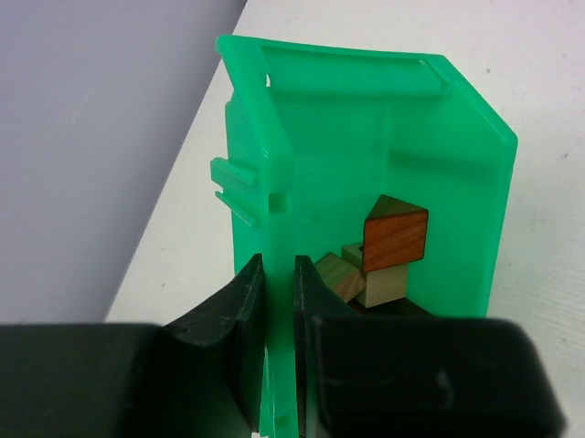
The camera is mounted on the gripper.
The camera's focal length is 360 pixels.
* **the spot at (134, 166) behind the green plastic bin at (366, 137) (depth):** 28 cm
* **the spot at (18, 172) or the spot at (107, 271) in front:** The spot at (18, 172)
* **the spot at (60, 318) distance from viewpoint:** 44 cm
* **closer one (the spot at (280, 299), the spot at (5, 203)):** The spot at (280, 299)
